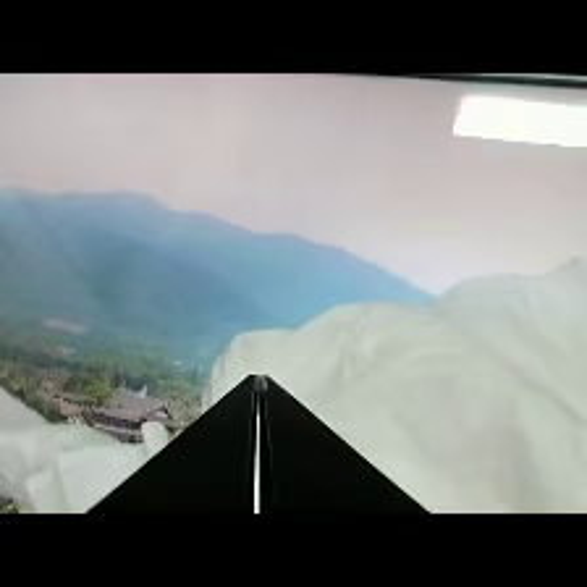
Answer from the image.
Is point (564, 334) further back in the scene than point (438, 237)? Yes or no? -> No
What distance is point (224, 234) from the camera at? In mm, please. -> 753 mm
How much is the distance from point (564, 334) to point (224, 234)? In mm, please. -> 398 mm
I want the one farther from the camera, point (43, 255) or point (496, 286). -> Point (43, 255)
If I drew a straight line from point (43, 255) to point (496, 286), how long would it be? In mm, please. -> 559 mm
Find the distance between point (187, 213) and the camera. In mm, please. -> 785 mm
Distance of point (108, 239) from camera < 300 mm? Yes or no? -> No
